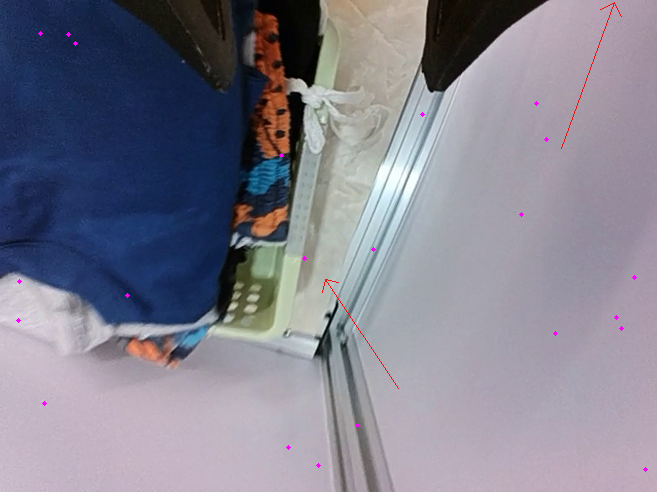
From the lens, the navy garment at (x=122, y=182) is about 6 in away.
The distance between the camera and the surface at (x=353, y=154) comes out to 11 in.
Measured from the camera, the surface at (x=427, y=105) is 11 in away.
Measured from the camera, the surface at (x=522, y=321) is 6 in away.
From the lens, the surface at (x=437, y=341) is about 9 in away.
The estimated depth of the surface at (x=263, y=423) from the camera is 10 in.
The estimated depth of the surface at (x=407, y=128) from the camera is 11 in.
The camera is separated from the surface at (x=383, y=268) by 12 in.
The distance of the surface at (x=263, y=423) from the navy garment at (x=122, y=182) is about 8 in.
